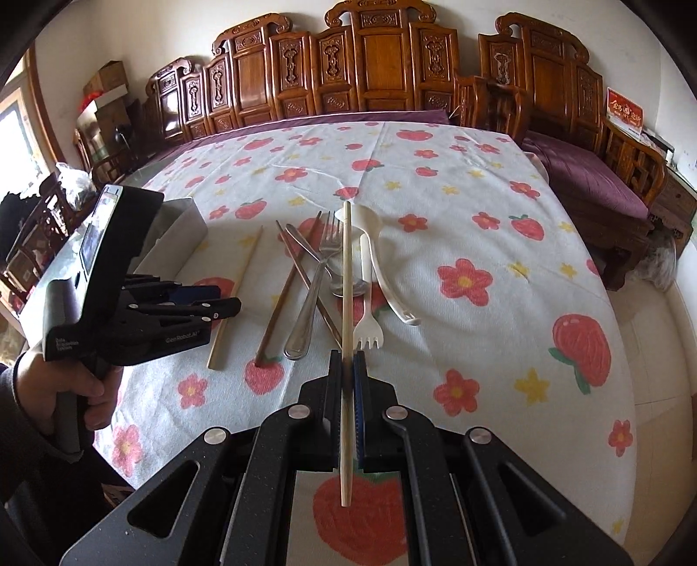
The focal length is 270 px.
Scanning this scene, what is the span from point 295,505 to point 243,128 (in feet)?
5.17

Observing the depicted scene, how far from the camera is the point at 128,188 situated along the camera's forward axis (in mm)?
100

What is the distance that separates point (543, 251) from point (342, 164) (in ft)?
1.11

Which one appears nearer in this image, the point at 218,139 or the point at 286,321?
the point at 286,321

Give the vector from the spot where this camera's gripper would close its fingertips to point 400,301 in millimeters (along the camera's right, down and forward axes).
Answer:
(46, -30, 103)

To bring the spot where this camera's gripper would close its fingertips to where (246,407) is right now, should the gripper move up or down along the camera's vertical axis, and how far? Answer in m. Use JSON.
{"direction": "down", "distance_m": 0.052}

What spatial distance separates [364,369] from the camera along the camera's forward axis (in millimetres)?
106

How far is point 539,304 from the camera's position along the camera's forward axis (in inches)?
8.23

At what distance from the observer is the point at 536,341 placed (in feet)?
0.62

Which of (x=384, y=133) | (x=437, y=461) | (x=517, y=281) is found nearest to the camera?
(x=437, y=461)

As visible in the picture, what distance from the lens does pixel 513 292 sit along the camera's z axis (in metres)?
0.22

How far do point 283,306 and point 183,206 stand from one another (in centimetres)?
25.0

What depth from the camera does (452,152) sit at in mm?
426

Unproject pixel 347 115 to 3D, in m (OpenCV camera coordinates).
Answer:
(0.004, -0.806, 1.021)

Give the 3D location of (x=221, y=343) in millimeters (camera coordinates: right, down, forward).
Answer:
(-116, 46, 226)

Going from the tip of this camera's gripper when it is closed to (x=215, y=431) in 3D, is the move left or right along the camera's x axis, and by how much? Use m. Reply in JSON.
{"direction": "left", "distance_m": 0.042}

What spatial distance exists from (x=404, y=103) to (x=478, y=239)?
1.10 metres

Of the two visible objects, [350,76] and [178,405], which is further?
[350,76]

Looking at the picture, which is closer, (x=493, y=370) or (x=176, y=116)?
(x=493, y=370)

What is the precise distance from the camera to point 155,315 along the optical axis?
0.15 meters

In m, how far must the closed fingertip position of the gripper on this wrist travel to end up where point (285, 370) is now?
0.09

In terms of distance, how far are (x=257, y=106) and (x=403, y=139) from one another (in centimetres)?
114.1

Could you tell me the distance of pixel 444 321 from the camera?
0.21m

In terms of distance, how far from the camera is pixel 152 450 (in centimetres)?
15.9

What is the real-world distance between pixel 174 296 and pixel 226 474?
0.658 ft

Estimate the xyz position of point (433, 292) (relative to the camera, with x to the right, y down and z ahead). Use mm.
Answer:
(78, -1, 234)

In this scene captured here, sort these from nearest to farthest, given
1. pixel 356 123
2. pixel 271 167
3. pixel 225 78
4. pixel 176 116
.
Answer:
pixel 271 167 < pixel 356 123 < pixel 225 78 < pixel 176 116
